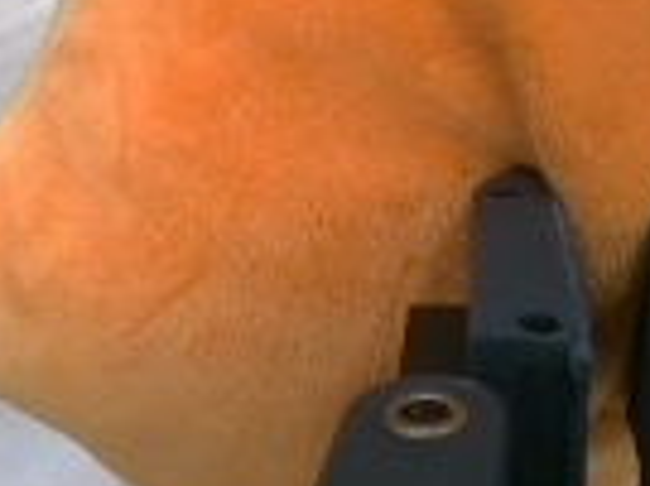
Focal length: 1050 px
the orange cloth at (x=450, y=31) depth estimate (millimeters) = 97
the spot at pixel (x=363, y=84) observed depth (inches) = 4
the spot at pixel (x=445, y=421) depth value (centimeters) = 7
